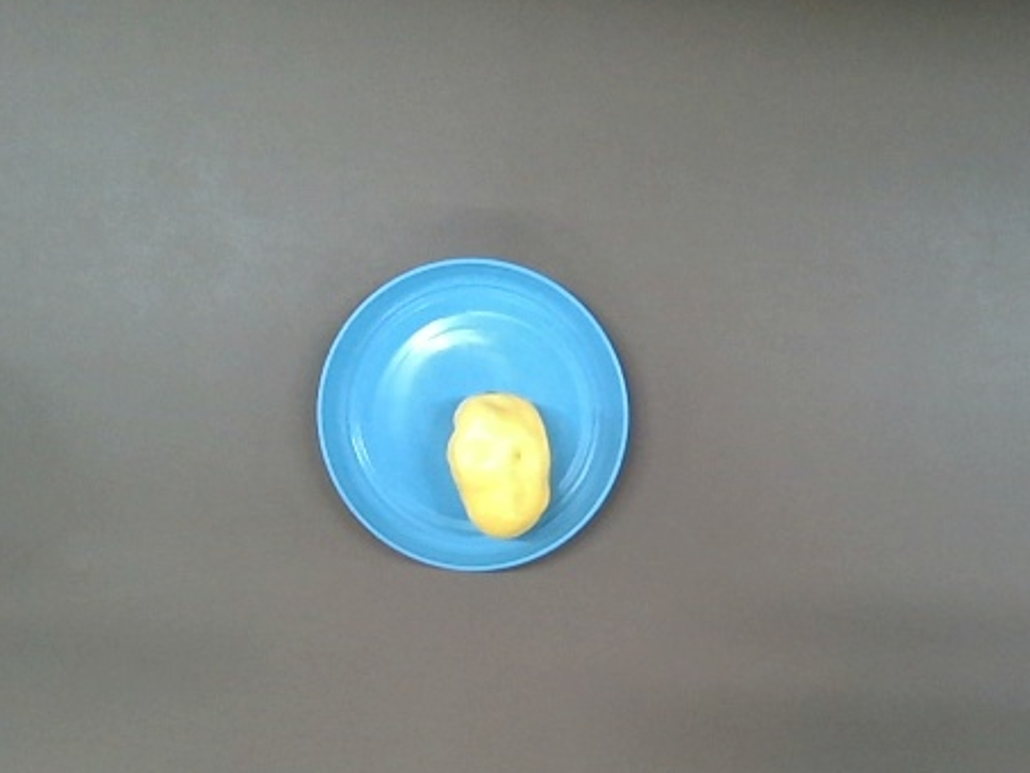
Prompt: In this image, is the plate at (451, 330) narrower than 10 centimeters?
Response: No

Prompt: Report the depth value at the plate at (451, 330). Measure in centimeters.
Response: Looks like 57.5 centimeters.

